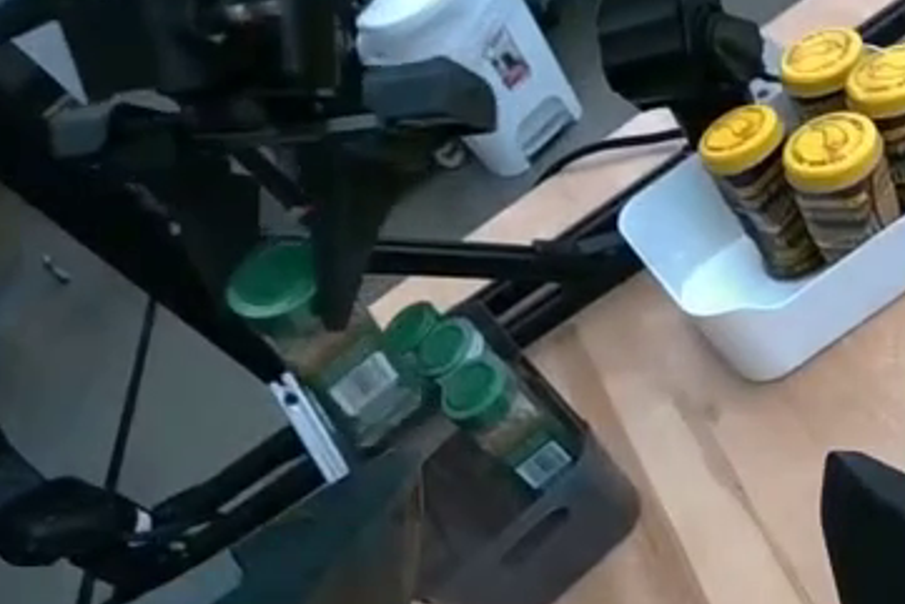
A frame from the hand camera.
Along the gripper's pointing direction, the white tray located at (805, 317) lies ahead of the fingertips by 33.9 centimeters.
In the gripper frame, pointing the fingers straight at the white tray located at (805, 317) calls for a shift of 13.6 centimeters right and 9.5 centimeters down.
